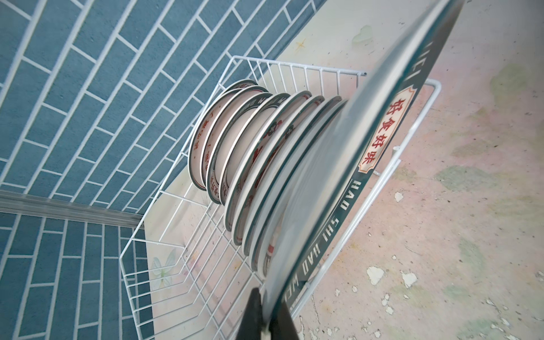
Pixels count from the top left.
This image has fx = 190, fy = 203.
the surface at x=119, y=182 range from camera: 54cm
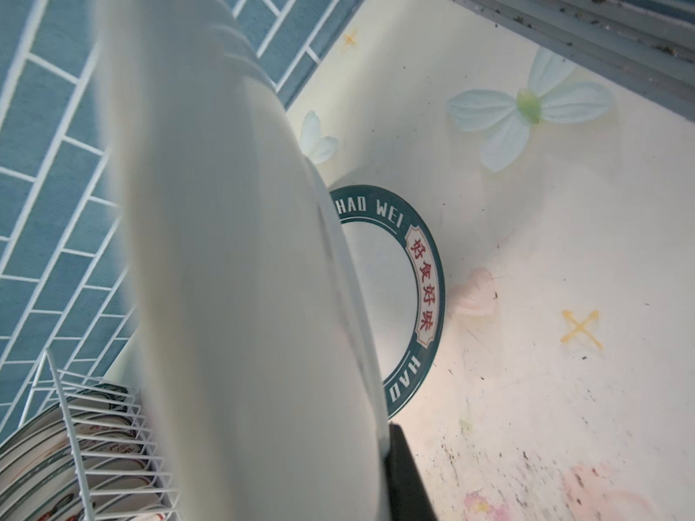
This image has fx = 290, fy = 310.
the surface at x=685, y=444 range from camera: 13cm
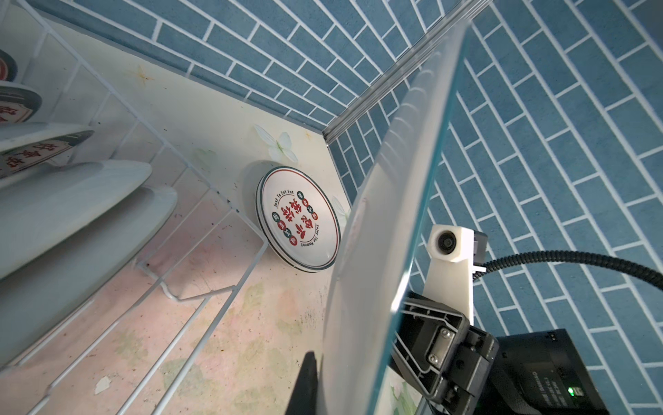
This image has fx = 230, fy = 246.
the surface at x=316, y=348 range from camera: 39cm
